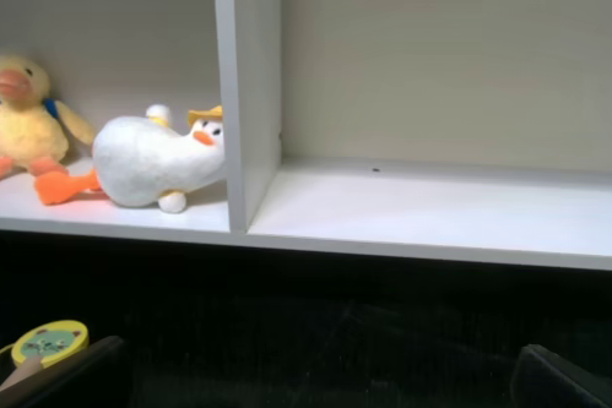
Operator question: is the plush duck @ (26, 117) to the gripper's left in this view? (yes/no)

Yes.

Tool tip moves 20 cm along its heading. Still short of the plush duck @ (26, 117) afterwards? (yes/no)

Yes.

